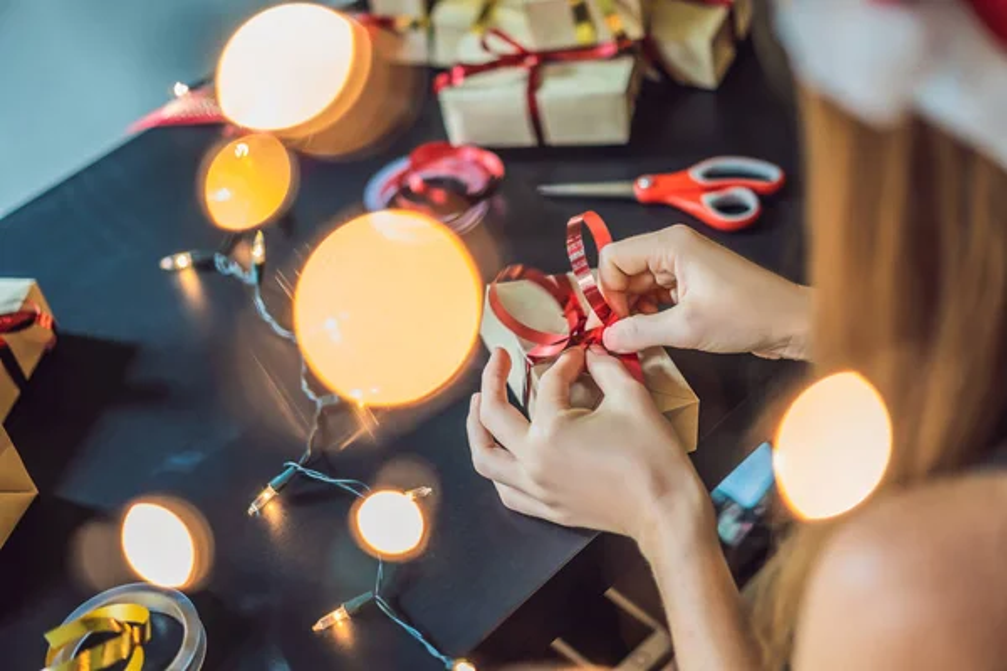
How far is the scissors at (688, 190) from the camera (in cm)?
83.0
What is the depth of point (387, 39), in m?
1.018
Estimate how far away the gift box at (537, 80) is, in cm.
90.2
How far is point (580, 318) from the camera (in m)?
0.701
